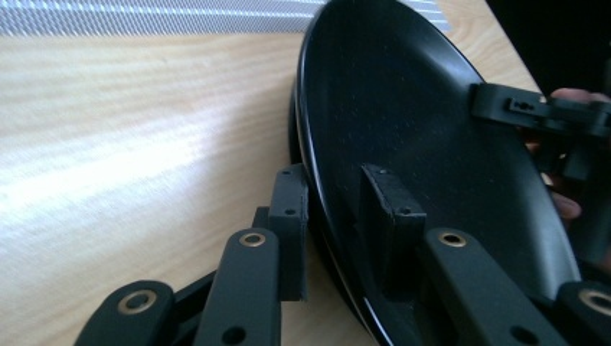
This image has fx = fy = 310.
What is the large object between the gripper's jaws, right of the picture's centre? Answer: It is a shiny black plate.
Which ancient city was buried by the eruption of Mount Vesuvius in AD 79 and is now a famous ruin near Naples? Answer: Pompeii
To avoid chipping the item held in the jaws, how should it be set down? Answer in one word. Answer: Gently
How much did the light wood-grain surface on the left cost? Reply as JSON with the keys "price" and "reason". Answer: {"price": null, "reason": "The photo can't show what the surface cost."}
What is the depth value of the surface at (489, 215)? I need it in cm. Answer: Approximately 18.9 centimeters
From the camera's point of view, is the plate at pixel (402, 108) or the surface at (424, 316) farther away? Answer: The plate at pixel (402, 108)
